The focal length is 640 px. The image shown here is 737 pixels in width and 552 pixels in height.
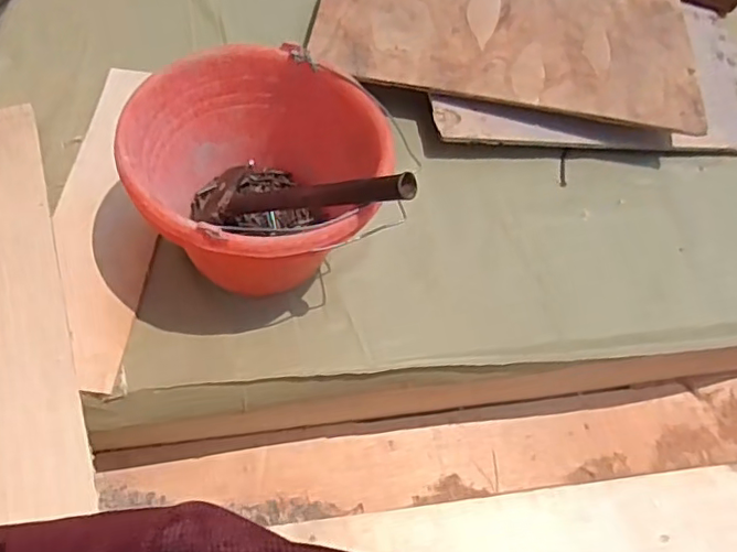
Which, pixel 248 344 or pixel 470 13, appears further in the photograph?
pixel 470 13

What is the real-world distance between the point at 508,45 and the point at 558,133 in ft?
0.448

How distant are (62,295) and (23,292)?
0.039m

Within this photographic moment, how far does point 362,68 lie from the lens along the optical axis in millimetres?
793

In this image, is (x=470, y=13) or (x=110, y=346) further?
(x=470, y=13)

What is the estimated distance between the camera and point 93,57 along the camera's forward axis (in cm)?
82.6

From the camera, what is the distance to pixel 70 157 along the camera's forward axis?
73.4cm

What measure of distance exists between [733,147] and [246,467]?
75.9 cm

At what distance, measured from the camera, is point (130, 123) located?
1.851ft

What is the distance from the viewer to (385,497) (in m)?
0.847

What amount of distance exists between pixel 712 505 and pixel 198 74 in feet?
2.138

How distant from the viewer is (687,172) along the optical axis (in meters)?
0.864

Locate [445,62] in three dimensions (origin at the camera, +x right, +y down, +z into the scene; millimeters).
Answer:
(95, -272, 820)

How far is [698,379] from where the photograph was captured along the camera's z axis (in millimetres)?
1027

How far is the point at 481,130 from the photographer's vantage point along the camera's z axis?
2.620 ft

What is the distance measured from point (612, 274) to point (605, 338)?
81 mm

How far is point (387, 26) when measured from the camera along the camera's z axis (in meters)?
0.846

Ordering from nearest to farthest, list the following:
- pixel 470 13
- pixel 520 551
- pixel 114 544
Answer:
pixel 114 544 < pixel 520 551 < pixel 470 13

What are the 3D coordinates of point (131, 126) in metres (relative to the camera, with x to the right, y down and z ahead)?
(-0.219, -0.138, 0.565)

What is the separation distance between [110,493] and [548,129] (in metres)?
0.720

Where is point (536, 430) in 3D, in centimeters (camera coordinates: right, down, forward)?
(23.1, 21.5, 93.3)

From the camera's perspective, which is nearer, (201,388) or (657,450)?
(201,388)

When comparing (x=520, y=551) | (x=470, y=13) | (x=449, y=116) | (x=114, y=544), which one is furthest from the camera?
(x=470, y=13)
